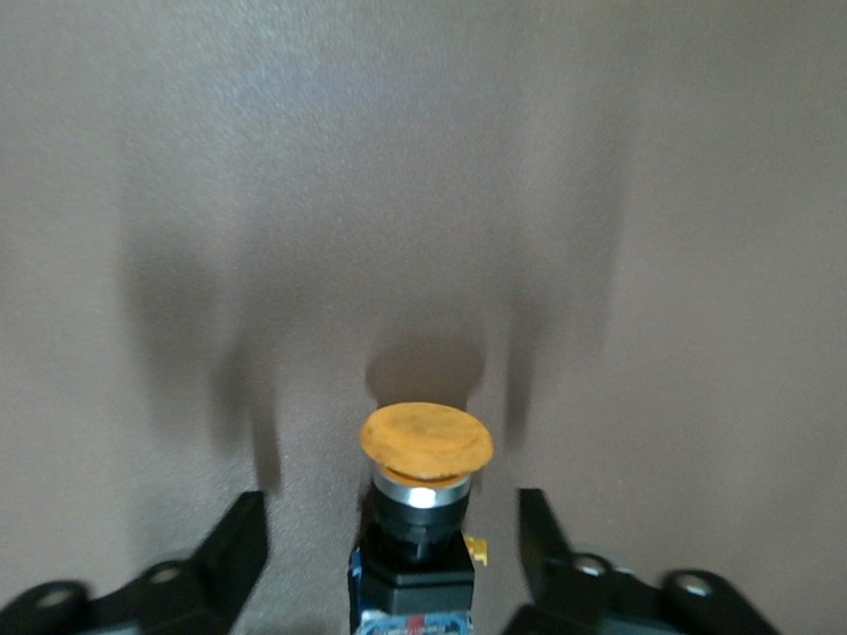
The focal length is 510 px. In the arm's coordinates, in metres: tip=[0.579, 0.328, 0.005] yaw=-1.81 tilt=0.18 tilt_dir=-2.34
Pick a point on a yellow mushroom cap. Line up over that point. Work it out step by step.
Yellow mushroom cap: at (426, 439)
Where the gripper would land: (392, 505)
Gap right in the picture ≈ 0.008 m
Gap up in the picture ≈ 0.030 m
Picture right, in the arm's axes = (cos(yaw), sin(yaw)) = (cos(-1.81), sin(-1.81)) = (-0.237, -0.972)
Picture up, in the arm's axes = (-sin(yaw), cos(yaw)) = (0.972, -0.237)
Move = gap right × picture right + gap up × picture up = 0.008 × (-0.237, -0.972) + 0.030 × (0.972, -0.237) = (0.027, -0.015) m
Target = tip + move = (0.579, 0.328) + (0.027, -0.015) = (0.606, 0.313) m
Length of the move = √(0.027² + (-0.015)²) = 0.031 m
Lined up already (within 0.02 m)? 0.031 ≥ 0.02, so no
